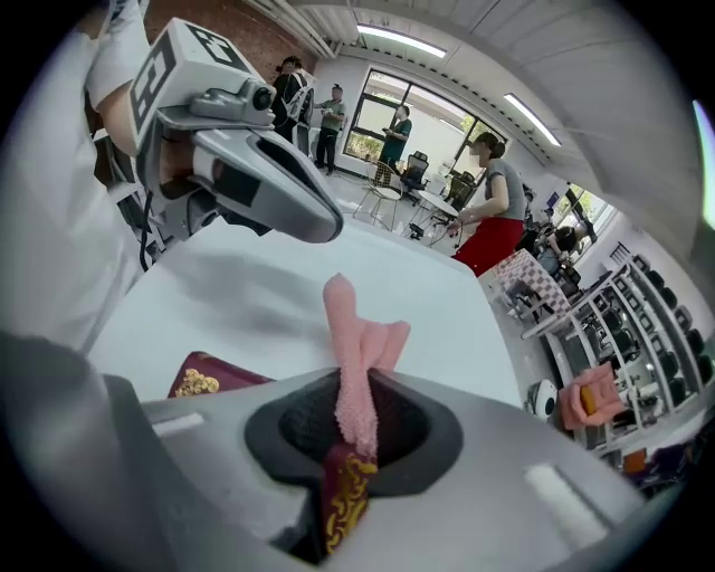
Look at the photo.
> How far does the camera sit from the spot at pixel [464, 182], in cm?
From where the picture was taken, the spot at pixel [464, 182] is about 254.7cm away.
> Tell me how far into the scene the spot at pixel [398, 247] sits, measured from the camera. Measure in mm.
In camera coordinates, the spot at pixel [398, 247] has a depth of 360mm.
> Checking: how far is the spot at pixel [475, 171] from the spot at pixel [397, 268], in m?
The segment joining the spot at pixel [475, 171] and the spot at pixel [397, 268] has a length of 5.124m.
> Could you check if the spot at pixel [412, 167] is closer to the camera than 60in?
No
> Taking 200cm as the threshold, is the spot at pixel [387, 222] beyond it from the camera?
Yes
